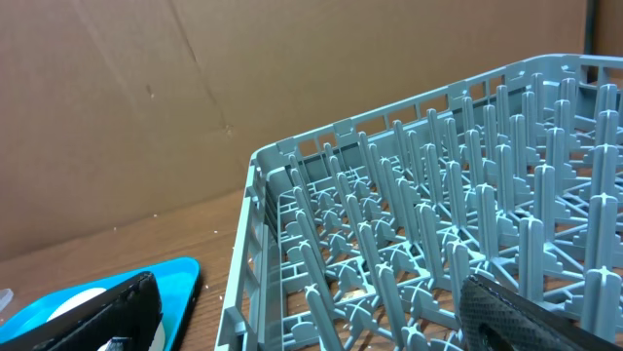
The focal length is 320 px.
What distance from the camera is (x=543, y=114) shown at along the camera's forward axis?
47.0 centimetres

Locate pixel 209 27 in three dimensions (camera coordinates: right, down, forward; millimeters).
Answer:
(-163, -241, 517)

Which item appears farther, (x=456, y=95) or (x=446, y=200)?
(x=456, y=95)

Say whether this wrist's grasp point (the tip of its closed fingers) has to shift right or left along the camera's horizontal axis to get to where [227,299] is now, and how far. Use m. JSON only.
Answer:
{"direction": "left", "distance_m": 0.056}

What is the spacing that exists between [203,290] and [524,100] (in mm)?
515

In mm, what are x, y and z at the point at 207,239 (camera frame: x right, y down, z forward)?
(-163, 106, 511)

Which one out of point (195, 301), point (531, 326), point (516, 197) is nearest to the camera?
point (531, 326)

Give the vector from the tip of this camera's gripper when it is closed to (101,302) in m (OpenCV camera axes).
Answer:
(-0.047, -0.005, -0.023)

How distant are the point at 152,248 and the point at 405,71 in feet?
1.774

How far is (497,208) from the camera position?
341 mm

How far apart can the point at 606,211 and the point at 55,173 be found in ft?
2.682

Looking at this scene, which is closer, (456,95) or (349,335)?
(349,335)

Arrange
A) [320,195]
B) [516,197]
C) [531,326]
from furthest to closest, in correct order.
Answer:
[320,195], [516,197], [531,326]

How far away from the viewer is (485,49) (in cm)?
54.7

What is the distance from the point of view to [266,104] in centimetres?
57.6

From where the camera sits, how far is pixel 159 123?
1.917 ft

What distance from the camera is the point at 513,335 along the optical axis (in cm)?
7.1

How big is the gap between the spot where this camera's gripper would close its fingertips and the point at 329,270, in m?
0.254

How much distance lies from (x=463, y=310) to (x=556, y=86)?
0.510m

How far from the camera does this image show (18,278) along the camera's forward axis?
608 mm

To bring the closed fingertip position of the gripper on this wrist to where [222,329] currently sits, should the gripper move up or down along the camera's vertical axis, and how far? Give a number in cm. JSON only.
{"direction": "down", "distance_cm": 6.2}

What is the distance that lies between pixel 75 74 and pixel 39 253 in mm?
415

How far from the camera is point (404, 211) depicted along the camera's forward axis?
1.053ft

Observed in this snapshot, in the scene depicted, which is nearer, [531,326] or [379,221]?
[531,326]

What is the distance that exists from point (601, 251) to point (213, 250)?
438 millimetres

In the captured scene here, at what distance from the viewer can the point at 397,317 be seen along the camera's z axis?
0.227 m

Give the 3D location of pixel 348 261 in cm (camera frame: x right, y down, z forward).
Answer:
(4.2, 9.3, 33.4)
